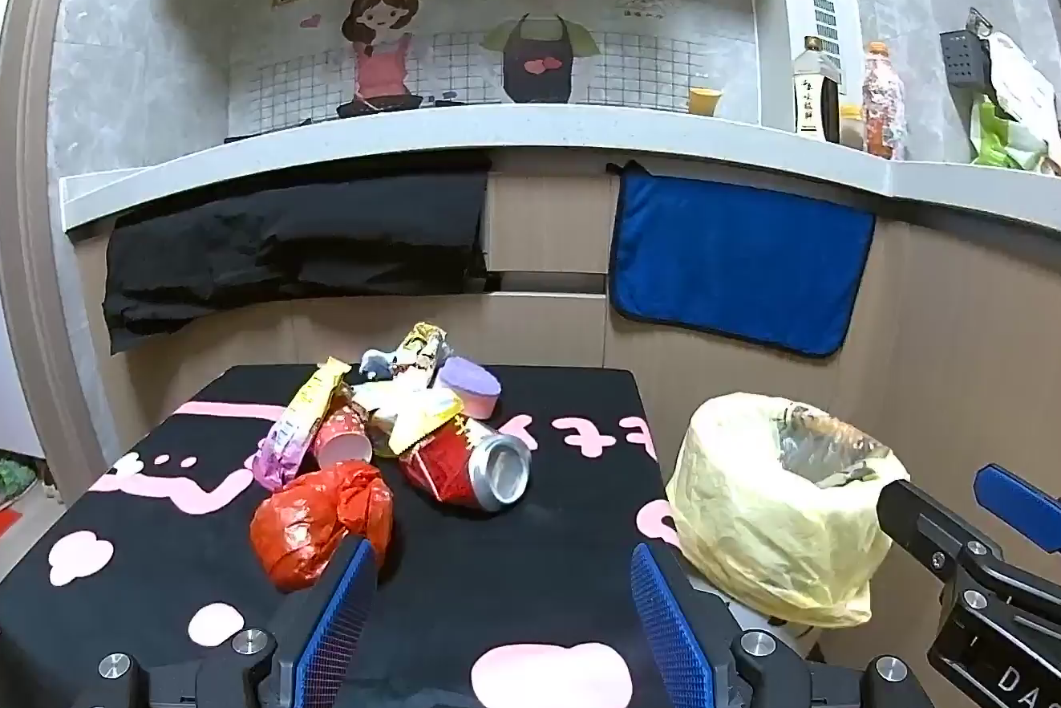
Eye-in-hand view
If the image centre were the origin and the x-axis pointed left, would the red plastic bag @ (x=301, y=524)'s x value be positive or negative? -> Positive
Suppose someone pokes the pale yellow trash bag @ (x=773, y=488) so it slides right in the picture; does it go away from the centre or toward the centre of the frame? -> Away from the centre
